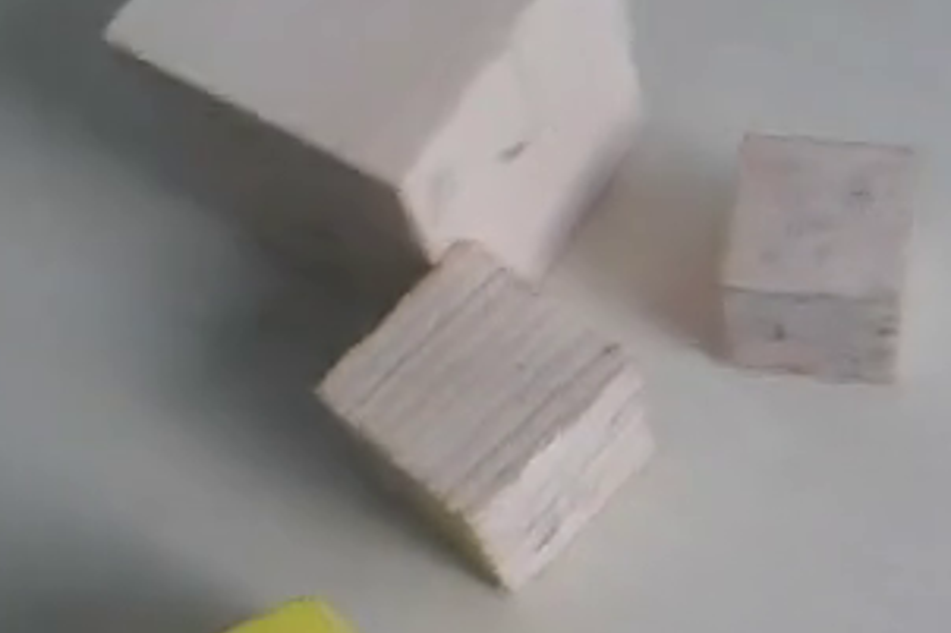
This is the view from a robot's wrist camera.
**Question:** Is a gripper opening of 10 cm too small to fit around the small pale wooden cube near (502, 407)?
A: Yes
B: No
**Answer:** B: No

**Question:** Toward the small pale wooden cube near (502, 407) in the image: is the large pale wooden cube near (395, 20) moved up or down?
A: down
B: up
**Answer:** A: down

